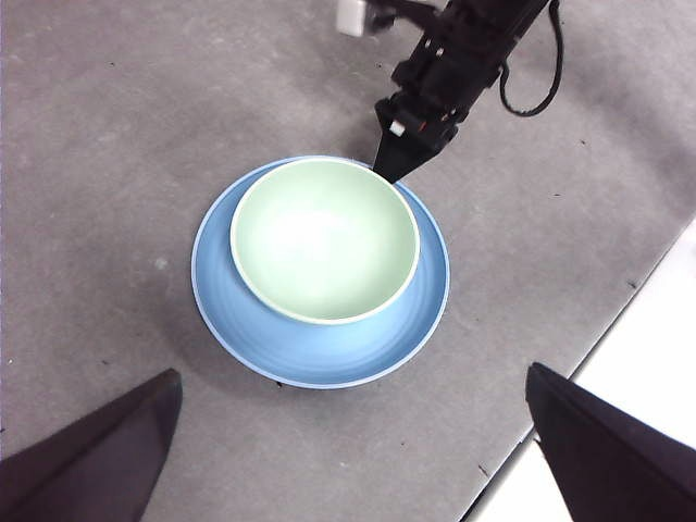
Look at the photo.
Question: Estimate how far from the lens the spot at <436, 300> is. Answer in a sentence.
Answer: The spot at <436, 300> sits about 38.5 cm away.

Question: the depth at the spot at <518, 184>? Tell me briefly.
Answer: 48.1 cm, roughly.

Question: Is the spot at <666, 54> farther from the camera than the spot at <76, 157>, or is it the other way around? Tell me briefly.
Answer: Probably the spot at <666, 54>.

Question: Is the spot at <65, 448> more in the foreground than the spot at <556, 132>? True or false?
Answer: True.

Question: Measure how far the spot at <542, 475> and the spot at <76, 157> are from each other. Answer in a sentence.
Answer: It comes to 45.5 cm.

Question: Estimate how far from the lens the spot at <542, 475> is. Tell me briefly.
Answer: Looks like 35.9 cm.

